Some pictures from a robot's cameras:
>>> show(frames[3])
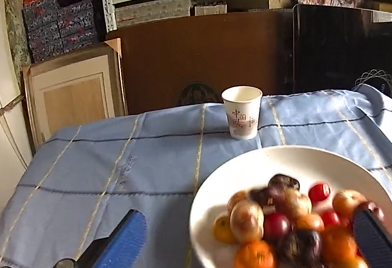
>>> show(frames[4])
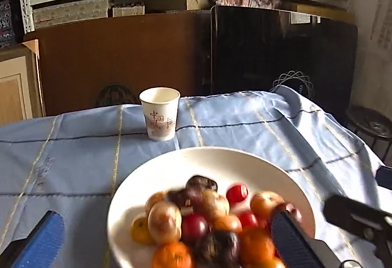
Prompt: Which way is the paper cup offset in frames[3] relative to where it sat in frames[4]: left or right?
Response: right

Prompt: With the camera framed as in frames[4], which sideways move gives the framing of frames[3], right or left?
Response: left

